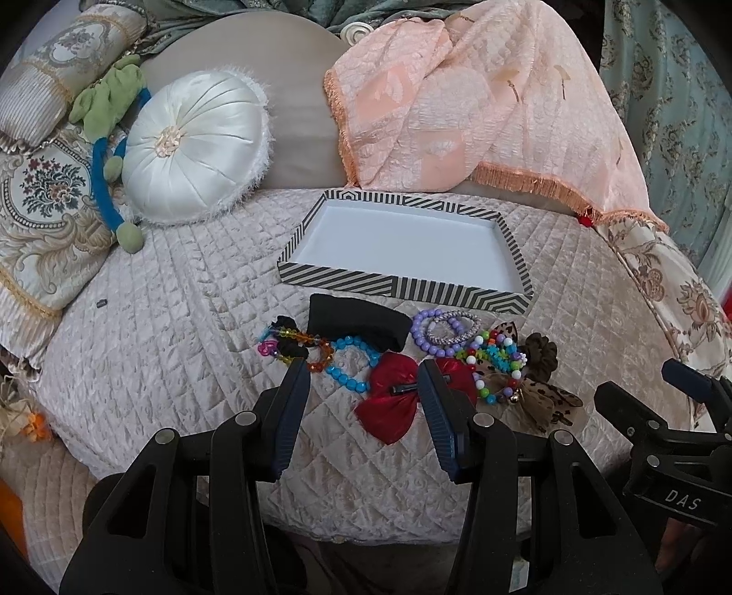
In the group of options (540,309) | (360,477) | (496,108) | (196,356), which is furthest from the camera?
(496,108)

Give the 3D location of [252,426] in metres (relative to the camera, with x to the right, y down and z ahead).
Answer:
(-0.032, 0.036, 0.071)

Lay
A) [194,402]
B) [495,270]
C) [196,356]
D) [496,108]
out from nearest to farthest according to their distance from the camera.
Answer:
1. [194,402]
2. [196,356]
3. [495,270]
4. [496,108]

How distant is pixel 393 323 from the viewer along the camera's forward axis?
0.899ft

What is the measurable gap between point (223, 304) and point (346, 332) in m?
0.18

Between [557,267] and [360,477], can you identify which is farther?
[557,267]

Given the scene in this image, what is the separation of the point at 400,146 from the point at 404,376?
1.659 feet

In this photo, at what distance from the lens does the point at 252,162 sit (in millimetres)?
486

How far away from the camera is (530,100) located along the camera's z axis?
43.6 centimetres

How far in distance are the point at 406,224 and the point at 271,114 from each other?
41.6 centimetres

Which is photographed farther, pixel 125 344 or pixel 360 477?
pixel 125 344

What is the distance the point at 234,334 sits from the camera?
0.991ft

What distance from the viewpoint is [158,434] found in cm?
6.2

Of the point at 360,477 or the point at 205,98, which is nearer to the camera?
the point at 360,477

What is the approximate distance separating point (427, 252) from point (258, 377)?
295mm

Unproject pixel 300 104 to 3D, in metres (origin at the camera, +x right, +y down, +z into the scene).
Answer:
(-0.140, -0.444, 0.519)

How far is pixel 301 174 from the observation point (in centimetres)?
62.8

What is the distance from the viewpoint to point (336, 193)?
19.51 inches

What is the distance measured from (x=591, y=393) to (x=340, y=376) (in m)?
0.29

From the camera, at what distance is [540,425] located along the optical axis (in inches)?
8.38

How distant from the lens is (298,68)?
0.47 m

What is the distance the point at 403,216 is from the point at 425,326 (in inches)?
9.89

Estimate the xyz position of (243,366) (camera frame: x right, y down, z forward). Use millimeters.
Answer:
(-125, 70, 272)
